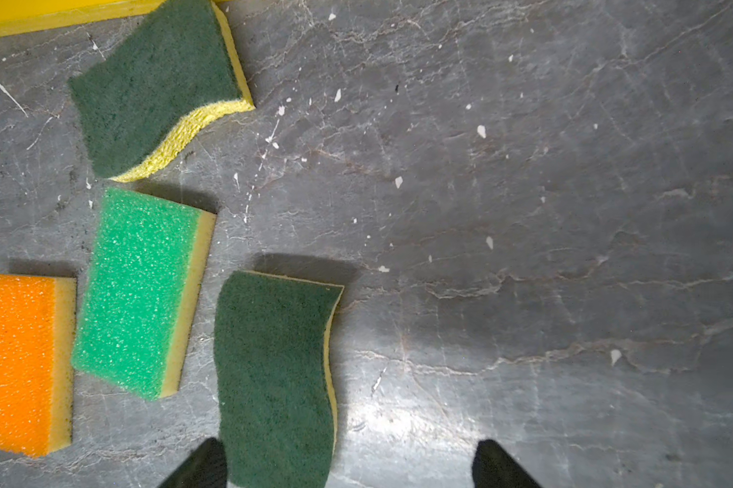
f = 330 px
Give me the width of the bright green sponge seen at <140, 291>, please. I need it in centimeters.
About 7.1 cm across.
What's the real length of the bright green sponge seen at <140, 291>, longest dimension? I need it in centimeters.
close to 11.4 cm
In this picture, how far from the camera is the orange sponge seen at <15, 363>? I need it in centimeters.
Around 23.1 cm.
